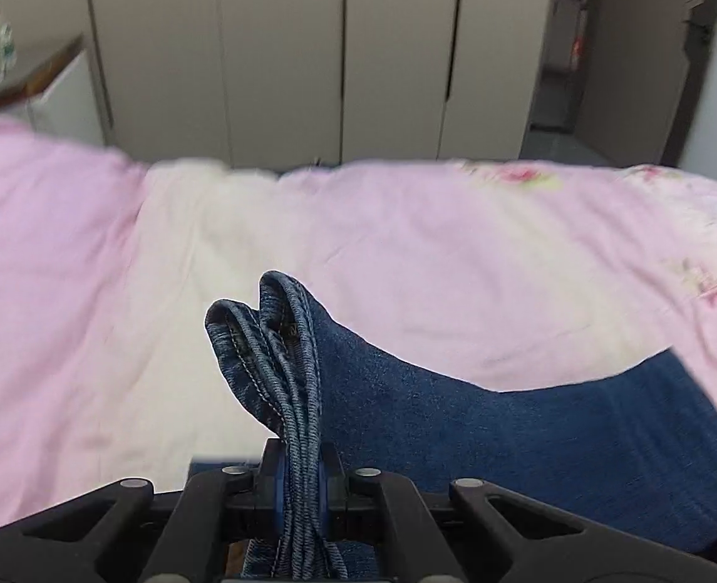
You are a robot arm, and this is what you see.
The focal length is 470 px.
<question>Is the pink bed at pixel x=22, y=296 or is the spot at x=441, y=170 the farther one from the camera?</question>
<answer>The spot at x=441, y=170</answer>
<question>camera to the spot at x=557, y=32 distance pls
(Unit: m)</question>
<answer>3.603m</answer>
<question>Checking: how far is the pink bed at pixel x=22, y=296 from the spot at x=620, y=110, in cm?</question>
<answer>301.8cm</answer>
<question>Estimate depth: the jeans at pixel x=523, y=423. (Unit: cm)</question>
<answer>34.9cm</answer>
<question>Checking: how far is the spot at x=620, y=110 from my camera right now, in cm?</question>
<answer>238.5cm</answer>
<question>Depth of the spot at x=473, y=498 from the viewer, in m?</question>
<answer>0.089m</answer>
